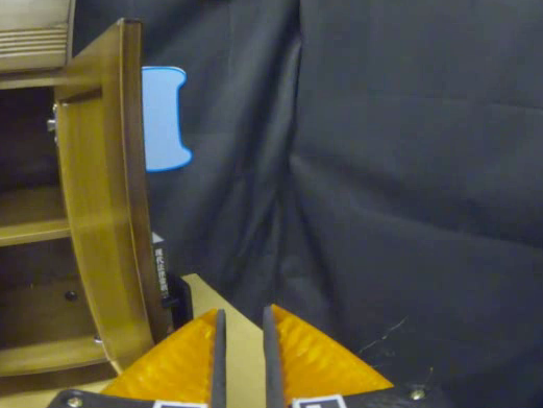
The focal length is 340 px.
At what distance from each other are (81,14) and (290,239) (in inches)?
41.22

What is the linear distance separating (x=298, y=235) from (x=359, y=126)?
0.467 meters

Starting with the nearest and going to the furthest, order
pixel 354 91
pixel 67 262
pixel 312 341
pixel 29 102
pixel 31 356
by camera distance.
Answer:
pixel 312 341, pixel 31 356, pixel 29 102, pixel 67 262, pixel 354 91

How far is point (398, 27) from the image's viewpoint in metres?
0.747

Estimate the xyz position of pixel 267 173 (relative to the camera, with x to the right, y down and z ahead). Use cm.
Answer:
(-1.3, -11.2, 109.9)

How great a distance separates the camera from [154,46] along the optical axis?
2.584 ft

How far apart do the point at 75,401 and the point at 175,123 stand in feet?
2.915

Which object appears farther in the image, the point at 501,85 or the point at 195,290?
the point at 195,290

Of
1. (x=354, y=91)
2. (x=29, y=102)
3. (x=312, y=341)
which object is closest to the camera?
(x=312, y=341)

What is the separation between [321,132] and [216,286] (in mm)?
671

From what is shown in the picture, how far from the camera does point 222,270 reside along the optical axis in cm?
110.3

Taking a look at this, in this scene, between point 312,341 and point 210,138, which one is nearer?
point 312,341

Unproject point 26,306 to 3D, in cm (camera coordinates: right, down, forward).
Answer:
(-53.8, 28.2, 57.8)

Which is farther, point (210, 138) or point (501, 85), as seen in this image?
point (210, 138)

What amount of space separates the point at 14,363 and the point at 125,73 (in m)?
0.611

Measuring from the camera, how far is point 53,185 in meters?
0.586

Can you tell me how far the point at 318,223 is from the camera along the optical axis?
3.462 feet

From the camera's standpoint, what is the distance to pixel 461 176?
0.721 meters

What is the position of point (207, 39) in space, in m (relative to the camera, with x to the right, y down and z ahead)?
(-0.179, -0.551, 0.868)

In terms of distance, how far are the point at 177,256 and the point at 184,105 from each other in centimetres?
51.0

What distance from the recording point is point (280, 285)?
1238 mm

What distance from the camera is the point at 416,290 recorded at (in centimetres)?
84.3

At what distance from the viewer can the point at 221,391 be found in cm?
8.5
